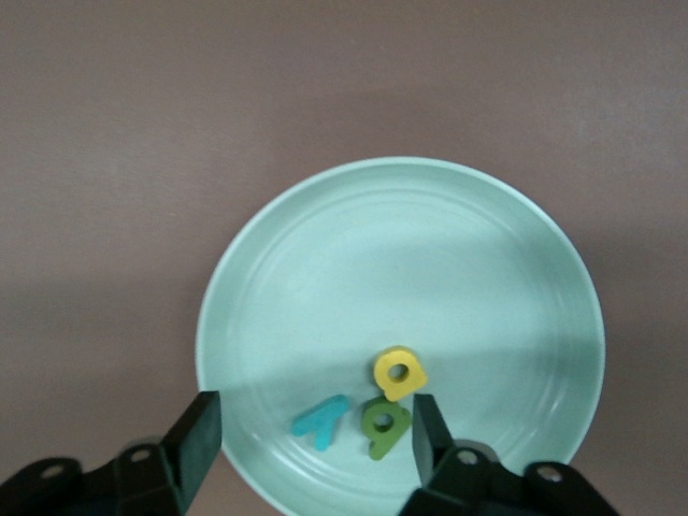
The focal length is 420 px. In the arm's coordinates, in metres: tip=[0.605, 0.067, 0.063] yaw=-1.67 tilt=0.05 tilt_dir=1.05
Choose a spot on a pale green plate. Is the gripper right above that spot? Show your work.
Pale green plate: pixel (424, 255)
Going straight down, the gripper lands at: (331, 360)
Offset right in the picture ≈ 0.049 m
Offset up in the picture ≈ 0.056 m
Picture right, in the arm's axes = (cos(yaw), sin(yaw)) = (cos(-1.67), sin(-1.67)) = (-0.099, -0.995)
Picture up, in the arm's axes = (-sin(yaw), cos(yaw)) = (0.995, -0.099)
Move = offset right * picture right + offset up * picture up = 0.049 * (-0.099, -0.995) + 0.056 * (0.995, -0.099) = (0.051, -0.054) m
New position = tip + move = (0.605, 0.067) + (0.051, -0.054) = (0.656, 0.013) m
Length of the move = sqrt(0.051^2 + (-0.054)^2) = 0.074 m
Lined up (within 0.02 m)? 0.074 >= 0.02, so no
